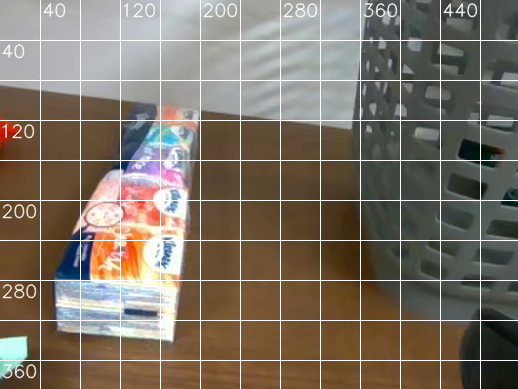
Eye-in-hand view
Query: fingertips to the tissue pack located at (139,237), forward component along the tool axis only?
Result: Close to 7.1 inches.
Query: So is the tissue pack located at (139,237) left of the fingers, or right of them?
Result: Left, as far as I can tell.
